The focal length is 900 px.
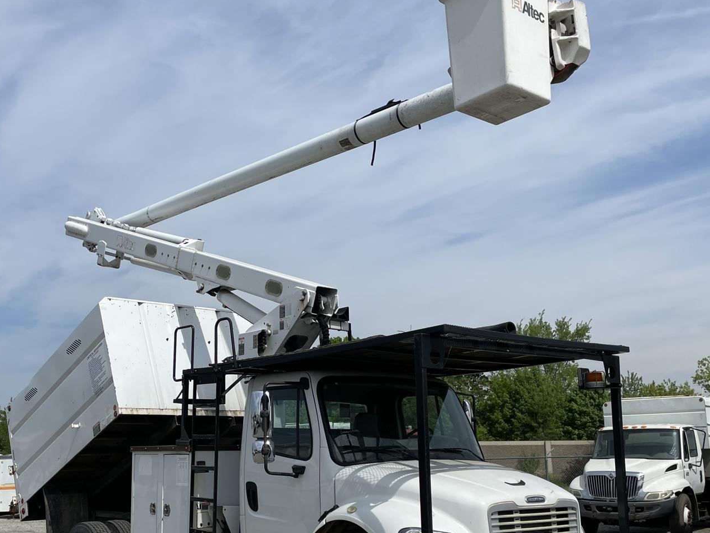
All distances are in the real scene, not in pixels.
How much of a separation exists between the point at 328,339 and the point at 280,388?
844 mm

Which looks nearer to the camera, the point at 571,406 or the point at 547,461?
the point at 547,461

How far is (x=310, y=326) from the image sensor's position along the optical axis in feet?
27.5

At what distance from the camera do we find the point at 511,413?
4558 cm

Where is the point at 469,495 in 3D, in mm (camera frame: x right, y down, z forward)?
(825, 1656, 6464)

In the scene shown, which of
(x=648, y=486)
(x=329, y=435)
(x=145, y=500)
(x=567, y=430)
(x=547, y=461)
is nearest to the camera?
(x=329, y=435)

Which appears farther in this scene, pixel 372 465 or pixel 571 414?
pixel 571 414

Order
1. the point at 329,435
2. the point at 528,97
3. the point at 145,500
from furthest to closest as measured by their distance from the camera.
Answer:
the point at 145,500
the point at 329,435
the point at 528,97

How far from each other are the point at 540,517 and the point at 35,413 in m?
6.60

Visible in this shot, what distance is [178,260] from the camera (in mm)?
10417

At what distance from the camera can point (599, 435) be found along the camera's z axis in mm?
18156

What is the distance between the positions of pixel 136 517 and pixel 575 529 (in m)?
4.41

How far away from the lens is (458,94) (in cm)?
627

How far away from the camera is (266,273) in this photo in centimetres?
917

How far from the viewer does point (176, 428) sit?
31.4 feet

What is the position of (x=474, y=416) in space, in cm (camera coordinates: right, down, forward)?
(114, 144, 861)

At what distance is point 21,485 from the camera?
424 inches

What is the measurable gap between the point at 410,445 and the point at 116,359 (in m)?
3.46

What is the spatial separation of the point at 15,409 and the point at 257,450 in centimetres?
507

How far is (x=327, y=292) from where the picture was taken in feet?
27.8

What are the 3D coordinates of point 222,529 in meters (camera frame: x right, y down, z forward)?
(-1.23, 2.44, 8.13)

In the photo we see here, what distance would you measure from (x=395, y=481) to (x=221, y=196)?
4.54m

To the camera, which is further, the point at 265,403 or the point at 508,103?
the point at 265,403
